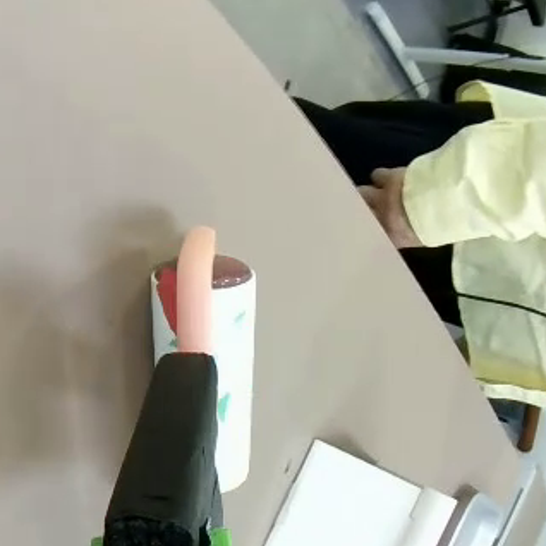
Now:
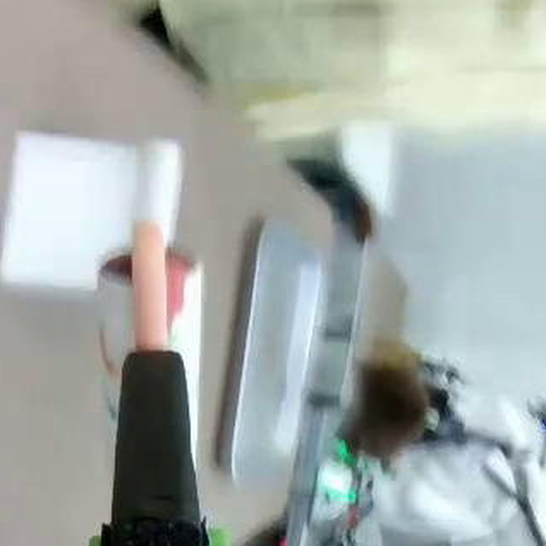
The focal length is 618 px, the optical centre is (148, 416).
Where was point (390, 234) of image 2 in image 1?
out of view
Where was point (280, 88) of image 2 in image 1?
[531, 385]
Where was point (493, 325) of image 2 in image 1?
out of view
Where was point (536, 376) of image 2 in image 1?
out of view
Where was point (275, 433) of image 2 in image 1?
out of view
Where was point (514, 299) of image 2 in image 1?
out of view
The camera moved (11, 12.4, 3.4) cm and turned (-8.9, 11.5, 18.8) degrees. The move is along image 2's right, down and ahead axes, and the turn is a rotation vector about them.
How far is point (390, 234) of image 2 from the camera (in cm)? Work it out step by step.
In image 1: out of view, so can't triangulate
Depth by eye: about 368.7 cm
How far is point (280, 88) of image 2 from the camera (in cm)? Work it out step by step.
In image 1: (531, 385)
Lens distortion: too large to triangulate
Depth by eye: about 64.2 cm
